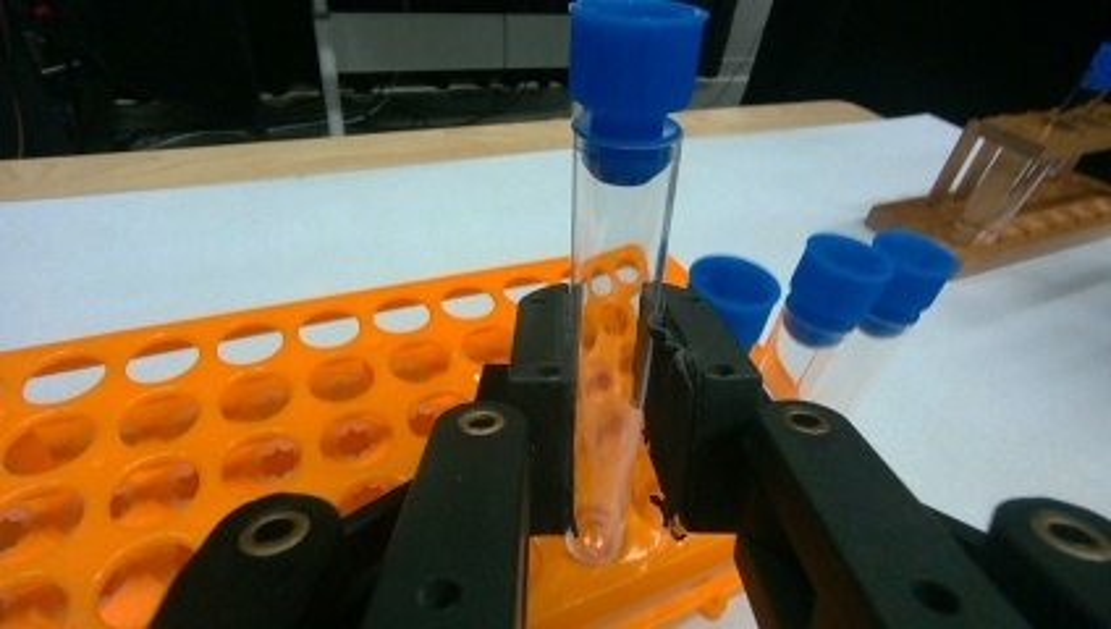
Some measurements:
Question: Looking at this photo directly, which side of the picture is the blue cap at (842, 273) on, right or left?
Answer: right

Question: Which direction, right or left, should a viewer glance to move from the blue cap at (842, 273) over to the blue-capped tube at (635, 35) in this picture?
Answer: left

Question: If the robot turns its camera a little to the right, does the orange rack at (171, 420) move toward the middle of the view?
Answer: no

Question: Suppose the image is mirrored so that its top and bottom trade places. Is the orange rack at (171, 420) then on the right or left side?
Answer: left

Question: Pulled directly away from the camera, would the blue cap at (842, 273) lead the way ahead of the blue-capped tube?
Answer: yes

